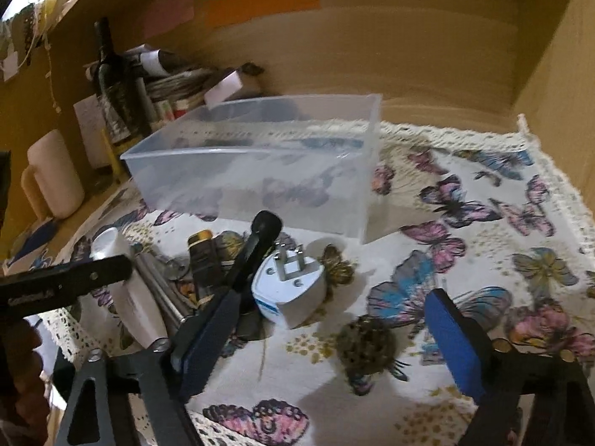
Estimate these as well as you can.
Which thirds line could the butterfly-print cloth near (487,223) reach without crossing the centre of the frame: left or right? Right.
If you stood opposite the camera facing the lens, which side is the butterfly-print cloth near (487,223) on, right or left? Left.
Suppose the dark wine bottle near (125,95) leans over sideways onto the white plug near (289,284). Which side of the dark wine bottle near (125,95) should be propped, left or right, camera's view? Right.
Would moving the gripper leftward in the image take it from the white plug near (289,284) toward the dark wine bottle near (125,95)? Yes.
Would an on-camera flash light the white plug near (289,284) more strongly than the dark wine bottle near (125,95)? Yes.
By the rule that equal-sized things look smaller with distance, which of two equal-sized objects at these positions would seem smallest, the white plug near (289,284) or the dark wine bottle near (125,95)? The dark wine bottle.
